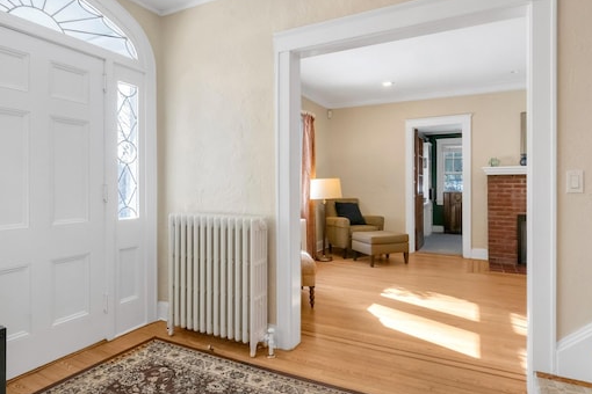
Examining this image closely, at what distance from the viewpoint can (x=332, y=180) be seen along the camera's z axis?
5.70 metres

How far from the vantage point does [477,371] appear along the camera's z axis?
7.96 ft

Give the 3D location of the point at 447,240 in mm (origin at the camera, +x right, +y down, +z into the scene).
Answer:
(3253, 924, 7923)

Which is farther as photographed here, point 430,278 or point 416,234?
point 416,234

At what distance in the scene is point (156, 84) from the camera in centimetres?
314

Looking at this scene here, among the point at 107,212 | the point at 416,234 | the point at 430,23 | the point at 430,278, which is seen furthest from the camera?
the point at 416,234

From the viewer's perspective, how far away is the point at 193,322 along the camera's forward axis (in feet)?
9.37

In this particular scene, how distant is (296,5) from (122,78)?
1.50 metres

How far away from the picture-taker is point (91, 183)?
8.71 ft

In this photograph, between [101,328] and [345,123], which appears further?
[345,123]

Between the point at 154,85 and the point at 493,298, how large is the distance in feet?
13.1

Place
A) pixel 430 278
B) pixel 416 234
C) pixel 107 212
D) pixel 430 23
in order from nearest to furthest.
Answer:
pixel 430 23 < pixel 107 212 < pixel 430 278 < pixel 416 234

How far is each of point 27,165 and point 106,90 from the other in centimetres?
80

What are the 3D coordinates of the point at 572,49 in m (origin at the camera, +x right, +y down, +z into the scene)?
(1.43, -0.77, 1.88)

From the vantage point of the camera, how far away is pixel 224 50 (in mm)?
2877

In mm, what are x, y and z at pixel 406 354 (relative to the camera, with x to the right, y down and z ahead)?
(790, 1120, 2663)

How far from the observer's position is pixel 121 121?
9.53 feet

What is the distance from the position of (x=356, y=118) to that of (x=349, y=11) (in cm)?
421

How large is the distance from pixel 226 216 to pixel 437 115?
4498 millimetres

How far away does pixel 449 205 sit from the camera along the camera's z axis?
356 inches

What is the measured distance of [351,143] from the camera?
261 inches

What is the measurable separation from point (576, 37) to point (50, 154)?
10.5 feet

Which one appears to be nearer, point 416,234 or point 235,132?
point 235,132
